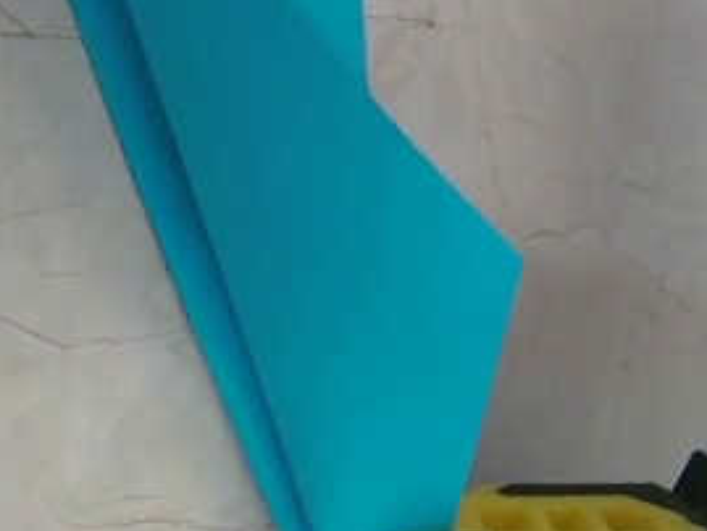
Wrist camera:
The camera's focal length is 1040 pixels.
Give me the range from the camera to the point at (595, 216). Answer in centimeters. The depth is 28.0 cm.
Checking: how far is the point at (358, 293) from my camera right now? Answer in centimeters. About 16.9 cm from the camera.
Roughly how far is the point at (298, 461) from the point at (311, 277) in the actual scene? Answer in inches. The distance is about 1.5 in.
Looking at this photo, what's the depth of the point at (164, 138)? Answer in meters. 0.171 m or so.
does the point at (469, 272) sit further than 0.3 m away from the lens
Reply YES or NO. NO.
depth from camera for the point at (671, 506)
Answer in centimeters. It's about 22.0 cm away.
